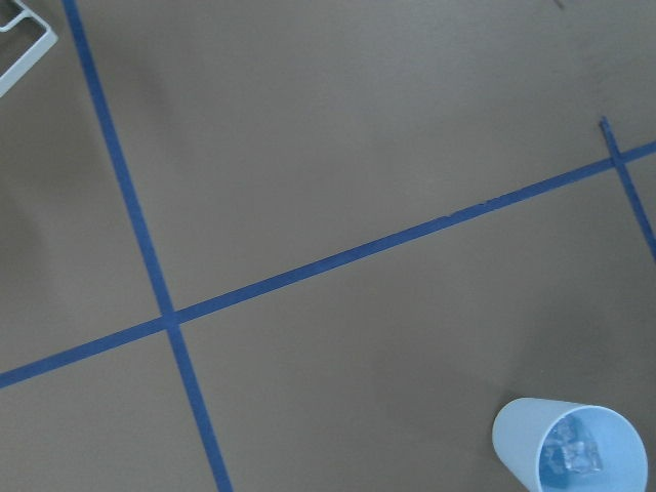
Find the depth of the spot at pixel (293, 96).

39.0 centimeters

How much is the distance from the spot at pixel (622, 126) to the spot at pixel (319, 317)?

32.0 centimeters

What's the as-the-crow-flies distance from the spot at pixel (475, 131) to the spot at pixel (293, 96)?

15.6 centimeters

